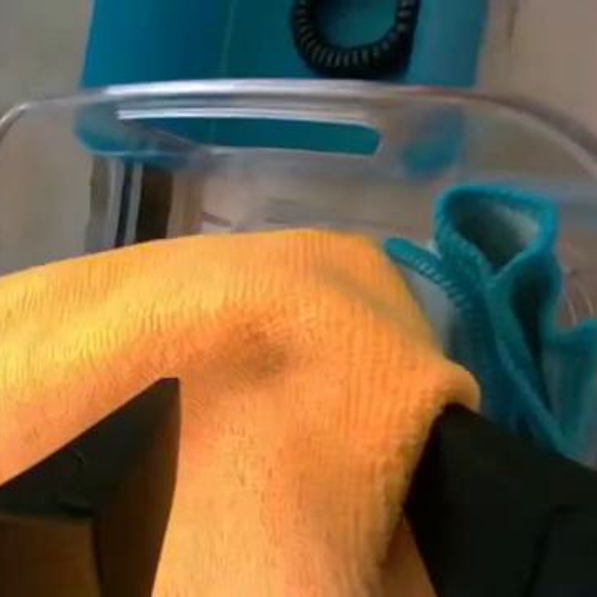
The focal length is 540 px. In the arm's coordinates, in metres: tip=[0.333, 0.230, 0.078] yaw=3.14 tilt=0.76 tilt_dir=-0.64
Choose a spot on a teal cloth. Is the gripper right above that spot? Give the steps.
Teal cloth: pixel (490, 325)
Spot straight below the gripper: (284, 397)
Error right in the picture ≈ 0.036 m
Error up in the picture ≈ 0.014 m
Picture right, in the arm's axes = (cos(yaw), sin(yaw)) = (cos(3.14), sin(3.14)) = (-1.000, 0.002)
Picture up, in the arm's axes = (-sin(yaw), cos(yaw)) = (-0.002, -1.000)
Move = error right × picture right + error up × picture up = 0.036 × (-1.000, 0.002) + 0.014 × (-0.002, -1.000) = (-0.036, -0.014) m
New position = tip + move = (0.333, 0.230) + (-0.036, -0.014) = (0.297, 0.216) m
Distance to move = √((-0.036)² + (-0.014)²) = 0.039 m
Lined up (within 0.02 m)? 0.039 ≥ 0.02, so no
